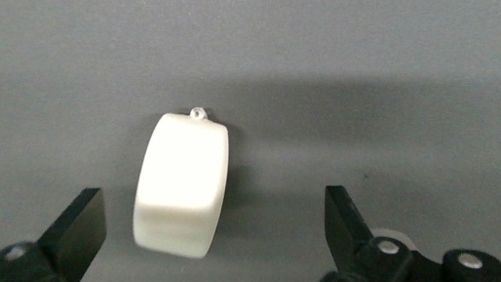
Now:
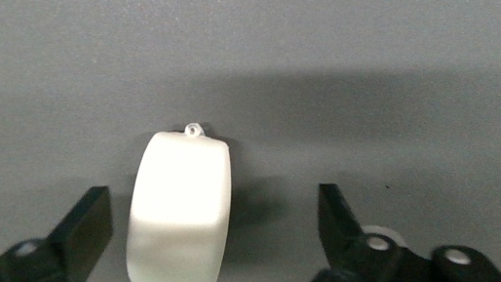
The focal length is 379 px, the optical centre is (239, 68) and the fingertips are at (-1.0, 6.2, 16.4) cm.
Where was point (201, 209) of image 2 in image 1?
[200, 186]
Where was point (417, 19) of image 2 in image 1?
[402, 29]
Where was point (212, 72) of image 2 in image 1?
[218, 64]
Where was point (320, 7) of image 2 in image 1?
[317, 12]
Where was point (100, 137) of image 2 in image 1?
[113, 114]
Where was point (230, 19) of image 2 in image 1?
[237, 17]
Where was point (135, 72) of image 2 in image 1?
[149, 59]
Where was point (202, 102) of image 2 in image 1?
[206, 90]
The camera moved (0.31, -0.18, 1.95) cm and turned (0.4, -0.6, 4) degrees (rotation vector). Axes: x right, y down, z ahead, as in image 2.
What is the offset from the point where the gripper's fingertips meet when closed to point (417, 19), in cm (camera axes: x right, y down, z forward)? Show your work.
In image 1: (402, 29)
Lens distortion: small, but there's too little parallax to triangulate reliably
Estimated depth ≈ 15.8 cm
Right of the camera = (x - centre x) × depth / focal length = (417 - 239) × 15.8 / 379 = 7.4 cm
Down from the camera = (y - centre y) × depth / focal length = (19 - 68) × 15.8 / 379 = -2.0 cm
From the fingertips = (right, down, depth) - fingertips = (7.4, -2.0, 15.8) - (-1.0, 6.2, 16.4) = (8.4, -8.2, -0.6) cm
Between the fingers? no
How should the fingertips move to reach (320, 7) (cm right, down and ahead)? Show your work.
In image 1: (317, 12)
Lens distortion: small
Without the rotation = (317, 12) rotated by (-0.4, 0.6, -4) degrees = (317, 9)
Parallax in x = 317 - 320 = -3 px, too small to triangulate
Estimated depth ≈ 15.8 cm
Right of the camera = (x - centre x) × depth / focal length = (320 - 239) × 15.8 / 379 = 3.4 cm
Down from the camera = (y - centre y) × depth / focal length = (7 - 68) × 15.8 / 379 = -2.5 cm
From the fingertips = (right, down, depth) - fingertips = (3.4, -2.5, 15.8) - (-1.0, 6.2, 16.4) = (4.4, -8.7, -0.6) cm
Between the fingers? no
